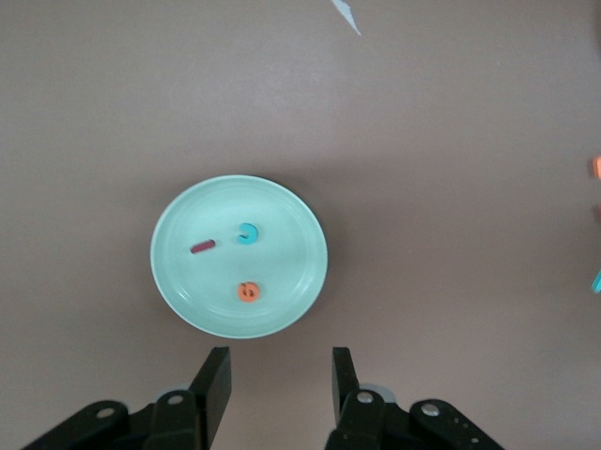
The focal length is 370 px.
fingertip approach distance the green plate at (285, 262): 10.8 inches.
